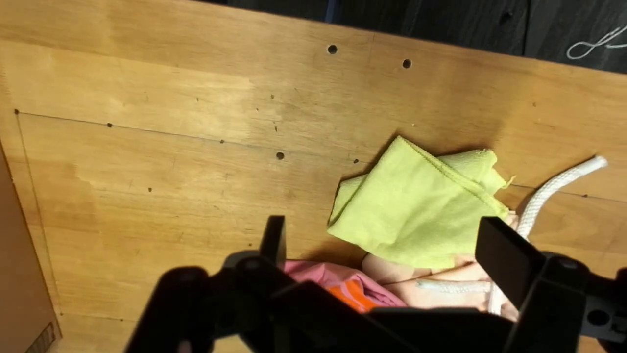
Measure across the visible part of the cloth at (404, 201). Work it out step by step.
Actual size ~ 19.0 cm
Endpoints: (338, 191), (504, 216)
Apparent size = sqrt((504 - 338)**2 + (216 - 191)**2) = 168 px
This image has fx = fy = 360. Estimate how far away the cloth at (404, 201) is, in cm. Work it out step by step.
Depth = focal length * actual size / apparent size = 360 * 19.0 / 168 = 40.7 cm
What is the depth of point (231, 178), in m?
0.440
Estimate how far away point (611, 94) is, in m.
0.396
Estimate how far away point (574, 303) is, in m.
0.090
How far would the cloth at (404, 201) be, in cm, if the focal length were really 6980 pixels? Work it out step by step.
Depth = focal length * actual size / apparent size = 6980 * 19.0 / 168 = 789.4 cm
